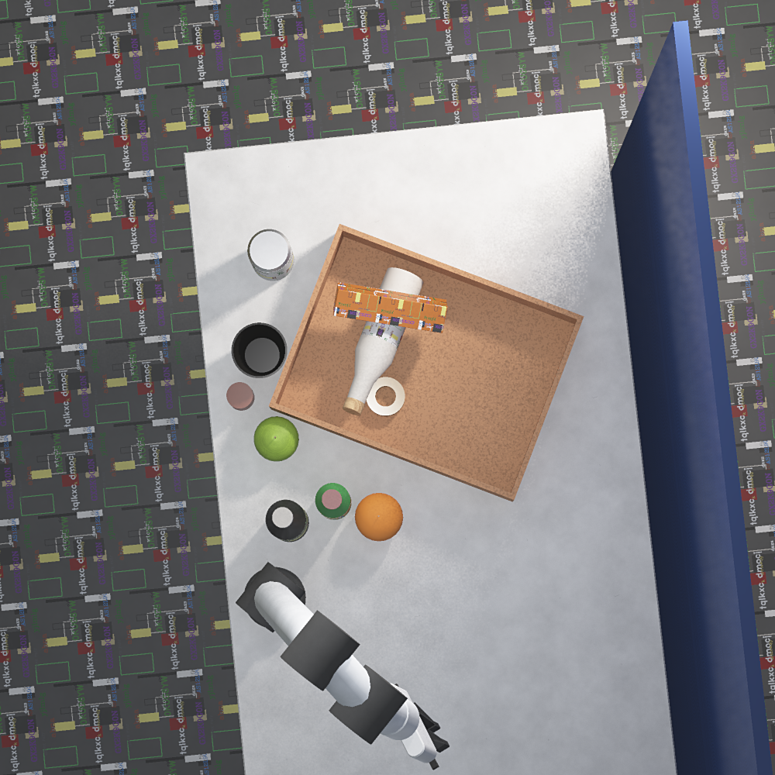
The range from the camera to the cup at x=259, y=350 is 4.49 m.
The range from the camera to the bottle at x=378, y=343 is 4.41 m.
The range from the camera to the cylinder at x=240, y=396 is 4.44 m.
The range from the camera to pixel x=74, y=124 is 5.42 m.
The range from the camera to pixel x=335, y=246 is 4.43 m.
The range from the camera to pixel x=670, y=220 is 4.25 m.
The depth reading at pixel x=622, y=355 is 4.48 m.
